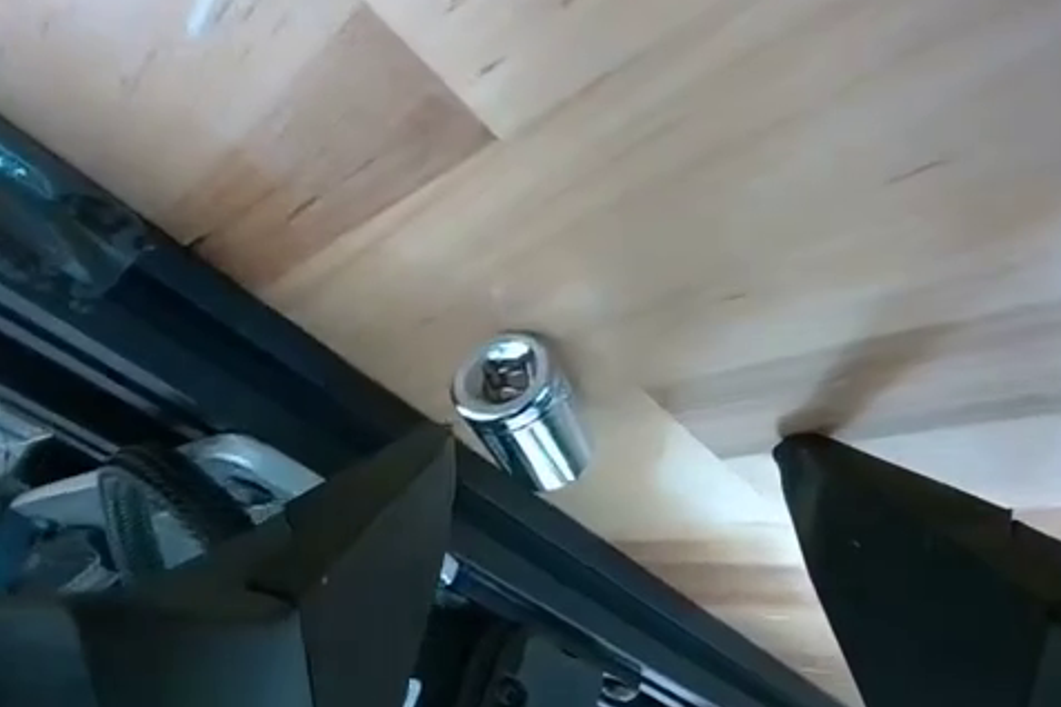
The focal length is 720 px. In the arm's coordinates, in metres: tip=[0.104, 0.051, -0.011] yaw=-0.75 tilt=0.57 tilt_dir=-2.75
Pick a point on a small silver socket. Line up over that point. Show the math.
Small silver socket: pixel (517, 401)
Going straight down, the gripper lands at: (629, 440)
Error right in the picture ≈ -0.014 m
Error up in the picture ≈ 0.018 m
Picture right, in the arm's axes = (cos(yaw), sin(yaw)) = (cos(-0.75), sin(-0.75)) = (0.732, -0.682)
Picture up, in the arm's axes = (-sin(yaw), cos(yaw)) = (0.682, 0.732)
Move = error right × picture right + error up × picture up = -0.014 × (0.732, -0.682) + 0.018 × (0.682, 0.732) = (0.002, 0.023) m
Goal = tip + move = (0.104, 0.051) + (0.002, 0.023) = (0.106, 0.074) m
Distance to move = √(0.002² + 0.023²) = 0.023 m
Lined up before moving (within 0.02 m)? 0.023 ≥ 0.02, so no
